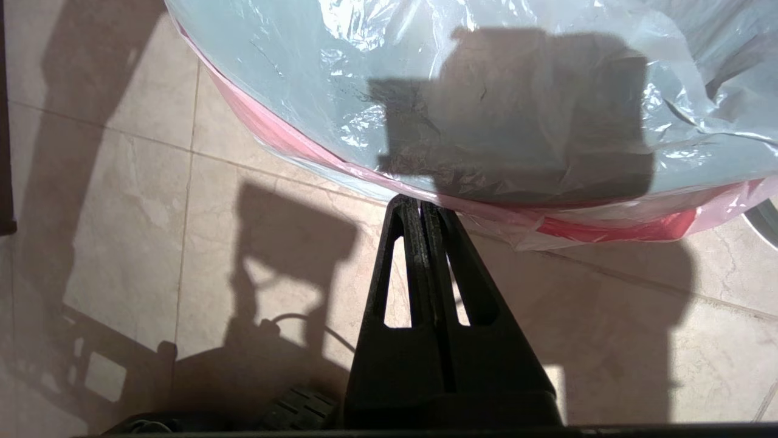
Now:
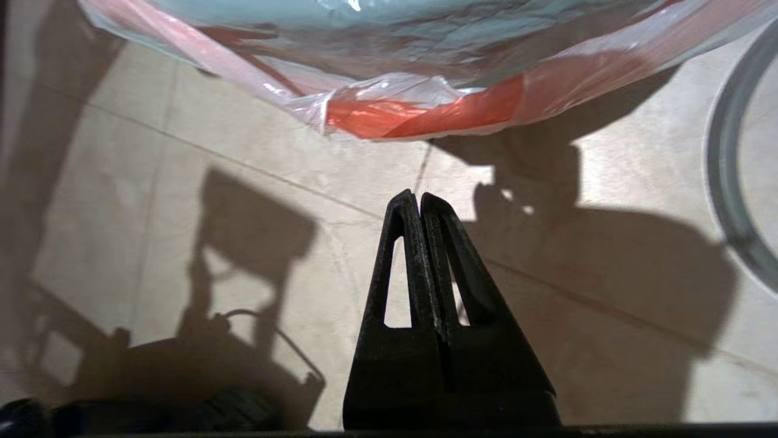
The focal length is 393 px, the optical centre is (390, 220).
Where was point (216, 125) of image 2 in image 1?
[246, 140]
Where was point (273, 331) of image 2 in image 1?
[323, 330]
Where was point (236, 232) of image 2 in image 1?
[277, 241]
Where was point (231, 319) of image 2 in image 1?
[279, 323]
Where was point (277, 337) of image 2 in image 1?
[327, 335]
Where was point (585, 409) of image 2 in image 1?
[623, 370]
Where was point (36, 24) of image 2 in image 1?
[40, 50]
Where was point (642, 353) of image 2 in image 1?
[672, 316]
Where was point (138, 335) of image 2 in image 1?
[185, 347]
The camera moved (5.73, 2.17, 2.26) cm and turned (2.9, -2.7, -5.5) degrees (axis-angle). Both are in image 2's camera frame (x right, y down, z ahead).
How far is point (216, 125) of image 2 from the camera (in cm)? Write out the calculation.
Same point in image 1: (246, 140)
Lens distortion: small
Without the rotation = (246, 140) rotated by (-2.9, 2.7, 5.5) degrees = (275, 149)
Shift in x = 275 - 216 = 59 px
Pixels from centre = 275 - 390 = -115 px
Depth = (focal length * move right - pixels from centre * move ahead) / shift = (393 * 5.73 - (-115) * 2.26) / 59 = (2251.89 - (-259.9)) / 59 = 2511.79 / 59 = 42.6 cm
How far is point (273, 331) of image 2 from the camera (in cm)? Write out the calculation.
Same point in image 1: (323, 330)
Lens distortion: small
Without the rotation = (323, 330) rotated by (-2.9, 2.7, 5.5) degrees = (330, 345)
Shift in x = 330 - 273 = 57 px
Pixels from centre = 330 - 390 = -60 px
Depth = (focal length * move right - pixels from centre * move ahead) / shift = (393 * 5.73 - (-60) * 2.26) / 57 = (2251.89 - (-135.6)) / 57 = 2387.49 / 57 = 41.9 cm
